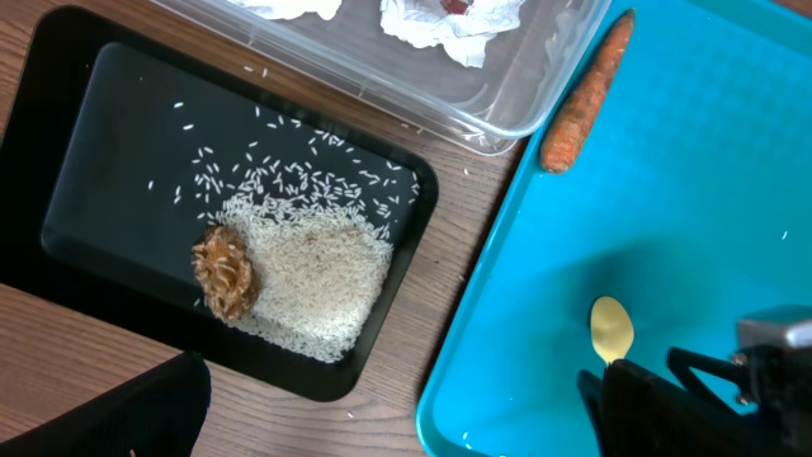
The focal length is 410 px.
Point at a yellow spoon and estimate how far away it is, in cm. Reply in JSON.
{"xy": [610, 321], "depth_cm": 32.8}
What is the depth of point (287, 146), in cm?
30.2
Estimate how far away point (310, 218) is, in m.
0.309
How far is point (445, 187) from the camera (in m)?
0.313
